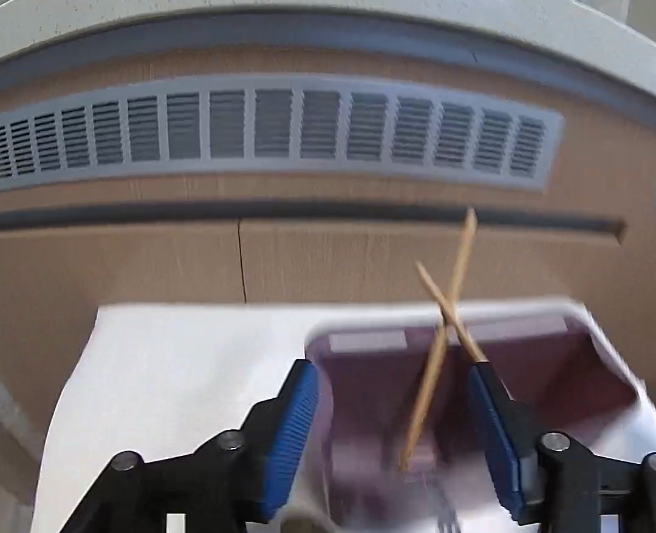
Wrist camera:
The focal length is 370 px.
**Question:** Is the spot at <245, 44> more remote from the camera than the spot at <550, 260>?
**Answer:** Nope.

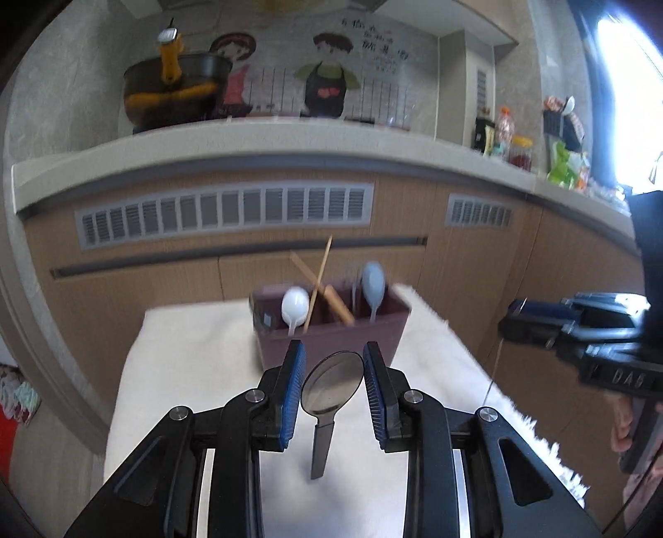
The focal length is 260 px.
**Question:** Is the spot at <378, 215> more remote from the camera than the spot at <178, 355>?
**Answer:** Yep.

